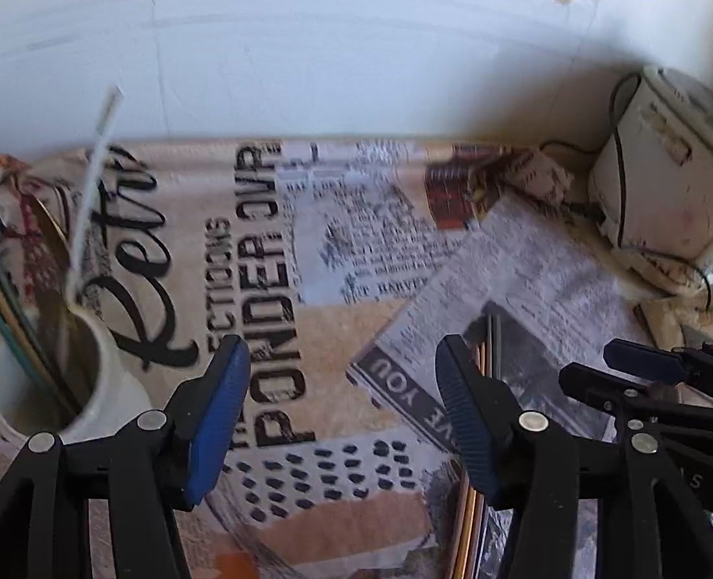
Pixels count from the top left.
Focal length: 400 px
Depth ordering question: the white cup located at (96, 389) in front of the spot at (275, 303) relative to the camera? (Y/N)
Y.
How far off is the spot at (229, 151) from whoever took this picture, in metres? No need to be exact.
~0.33 metres.
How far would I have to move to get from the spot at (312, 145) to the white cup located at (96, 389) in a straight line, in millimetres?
~275 millimetres.
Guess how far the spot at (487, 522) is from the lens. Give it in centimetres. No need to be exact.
~25 centimetres.
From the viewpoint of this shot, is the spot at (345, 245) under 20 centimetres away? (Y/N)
N.
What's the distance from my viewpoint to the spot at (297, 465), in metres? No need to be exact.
~0.25 metres.
